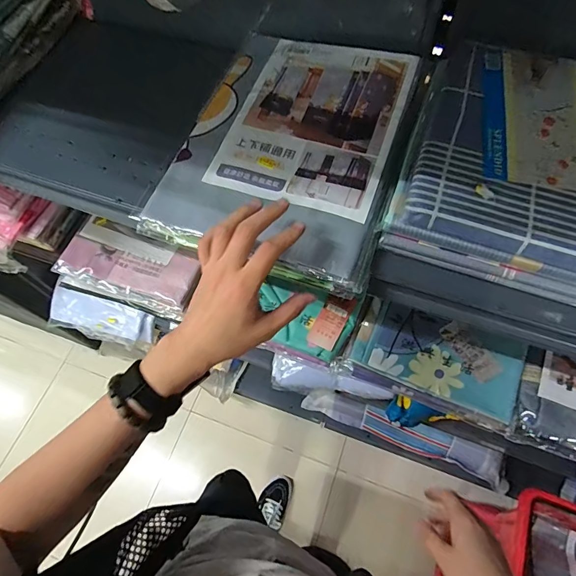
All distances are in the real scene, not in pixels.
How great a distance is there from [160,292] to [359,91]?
48.6cm

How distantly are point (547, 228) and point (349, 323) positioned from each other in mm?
384

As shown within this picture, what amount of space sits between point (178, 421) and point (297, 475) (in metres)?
0.477

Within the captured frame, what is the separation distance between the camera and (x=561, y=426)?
2.059ft

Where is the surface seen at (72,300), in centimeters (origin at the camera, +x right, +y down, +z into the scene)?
(-64.3, 3.6, 117.4)

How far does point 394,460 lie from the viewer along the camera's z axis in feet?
4.480

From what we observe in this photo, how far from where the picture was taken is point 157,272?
2.521 feet

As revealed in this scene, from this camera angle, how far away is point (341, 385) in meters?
1.023

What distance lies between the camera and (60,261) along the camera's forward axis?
78.1 centimetres

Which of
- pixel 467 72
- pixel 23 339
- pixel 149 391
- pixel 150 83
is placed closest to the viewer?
pixel 149 391

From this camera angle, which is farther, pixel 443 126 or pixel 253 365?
pixel 253 365

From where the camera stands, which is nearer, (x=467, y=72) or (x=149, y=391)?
(x=149, y=391)

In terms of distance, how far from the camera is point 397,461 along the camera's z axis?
1.357 m

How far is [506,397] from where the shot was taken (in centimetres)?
64.9

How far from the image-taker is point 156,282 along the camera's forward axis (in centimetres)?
76.3

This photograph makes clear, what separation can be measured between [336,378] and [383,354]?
34.3 cm

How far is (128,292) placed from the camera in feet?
2.481

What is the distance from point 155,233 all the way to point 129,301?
0.313 meters

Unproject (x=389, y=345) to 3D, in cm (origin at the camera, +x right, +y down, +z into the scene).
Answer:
(18.2, 10.3, 70.5)

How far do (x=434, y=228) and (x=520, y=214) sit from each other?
8.2cm

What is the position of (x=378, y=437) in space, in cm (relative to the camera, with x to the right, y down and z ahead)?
(29.7, 49.1, 129.2)

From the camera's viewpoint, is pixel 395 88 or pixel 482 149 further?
pixel 395 88

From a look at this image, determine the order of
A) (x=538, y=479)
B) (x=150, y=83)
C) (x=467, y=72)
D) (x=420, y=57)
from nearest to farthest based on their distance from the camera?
(x=467, y=72) < (x=420, y=57) < (x=150, y=83) < (x=538, y=479)
